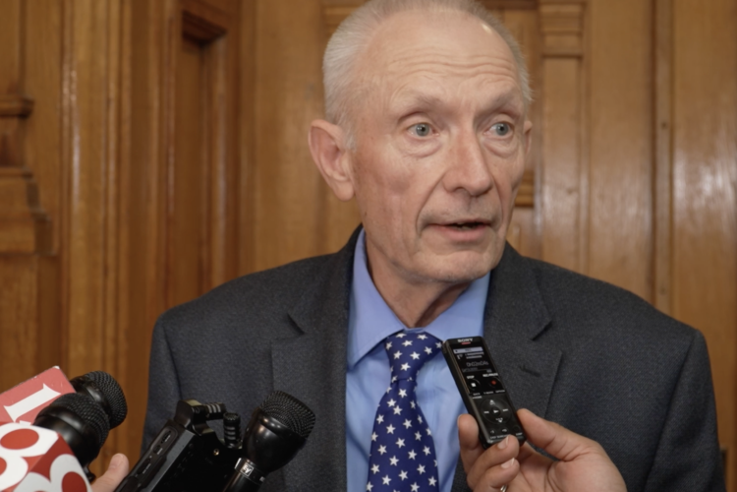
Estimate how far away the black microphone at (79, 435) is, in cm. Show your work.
Opposite edges: (35, 418), (94, 477)
Actual size across the line of sight ≈ 5.1 cm
Size in pixels = √((94 - 35)² + (477 - 418)²) = 83 px
Focal length ≈ 1850 px
Depth = focal length × actual size / size in pixels = 1850 × 5.1 / 83 = 113.7 cm
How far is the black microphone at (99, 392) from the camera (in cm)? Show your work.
Opposite edges: (77, 376), (120, 424)
Actual size across the line of sight ≈ 4.1 cm
Size in pixels = √((120 - 77)² + (424 - 376)²) = 64 px
Depth = focal length × actual size / size in pixels = 1850 × 4.1 / 64 = 118.5 cm
